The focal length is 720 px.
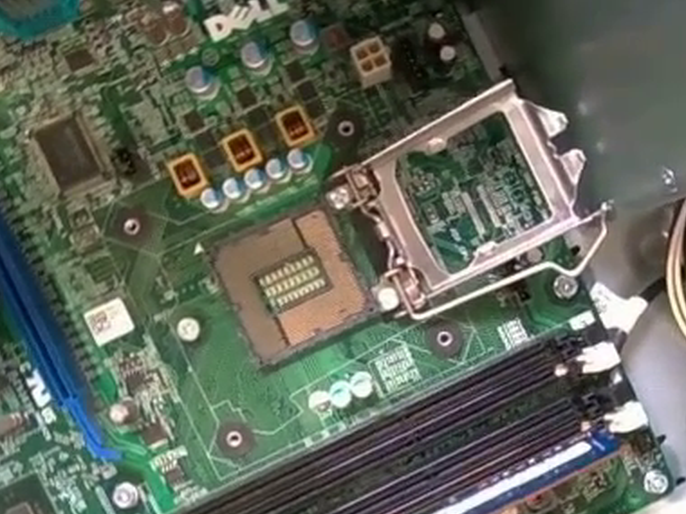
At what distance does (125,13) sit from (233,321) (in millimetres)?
103

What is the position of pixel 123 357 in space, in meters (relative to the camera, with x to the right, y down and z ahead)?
(-0.069, 0.032, 0.231)

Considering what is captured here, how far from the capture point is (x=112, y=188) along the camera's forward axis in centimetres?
23.5

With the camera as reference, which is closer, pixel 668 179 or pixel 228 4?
pixel 668 179

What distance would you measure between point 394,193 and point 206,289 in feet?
0.220

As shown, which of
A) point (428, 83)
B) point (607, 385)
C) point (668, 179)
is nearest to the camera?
point (668, 179)

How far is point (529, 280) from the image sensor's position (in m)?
0.229

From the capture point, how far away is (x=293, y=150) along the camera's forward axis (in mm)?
226

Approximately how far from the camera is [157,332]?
0.231 meters

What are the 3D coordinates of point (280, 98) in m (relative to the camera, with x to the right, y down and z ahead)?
(-0.019, -0.050, 0.236)

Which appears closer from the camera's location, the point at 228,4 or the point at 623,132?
the point at 623,132

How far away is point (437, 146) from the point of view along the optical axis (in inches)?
8.61

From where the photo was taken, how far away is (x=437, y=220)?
23.2 centimetres

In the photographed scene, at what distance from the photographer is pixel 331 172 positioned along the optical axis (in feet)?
0.765

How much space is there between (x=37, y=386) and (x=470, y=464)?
139 mm

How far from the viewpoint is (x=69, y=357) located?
22.5cm

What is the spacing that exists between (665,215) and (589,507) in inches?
4.04

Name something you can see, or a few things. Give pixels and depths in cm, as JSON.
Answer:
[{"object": "open processor socket", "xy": [459, 206], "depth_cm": 23.2}, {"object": "ram", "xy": [540, 478], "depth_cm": 19.3}]
